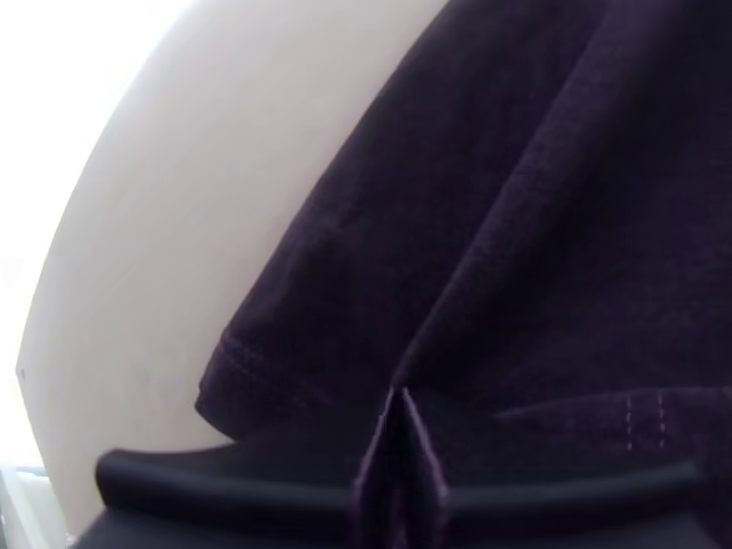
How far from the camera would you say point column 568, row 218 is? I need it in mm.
108

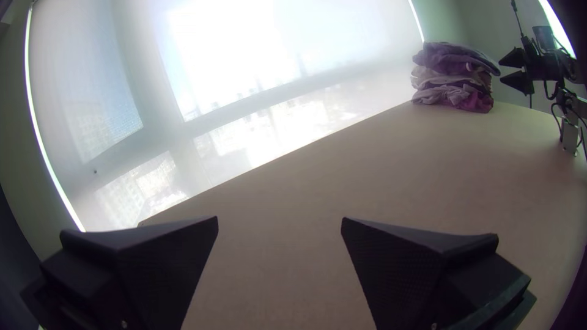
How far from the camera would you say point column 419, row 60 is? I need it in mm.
555

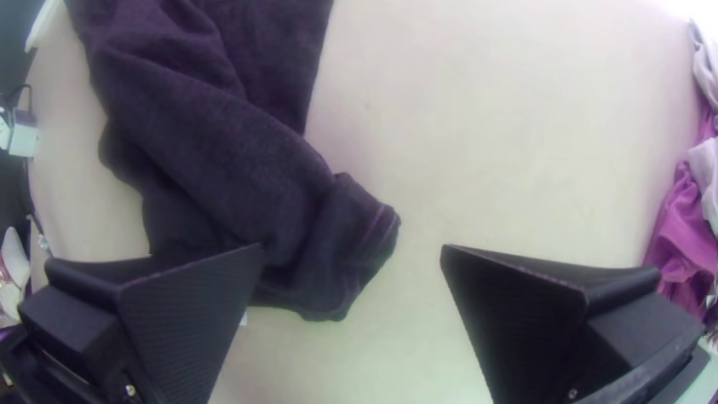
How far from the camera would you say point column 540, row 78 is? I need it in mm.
151

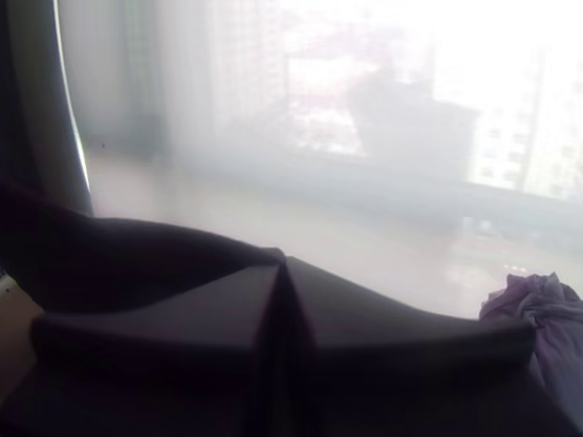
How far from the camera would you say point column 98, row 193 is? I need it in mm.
1339

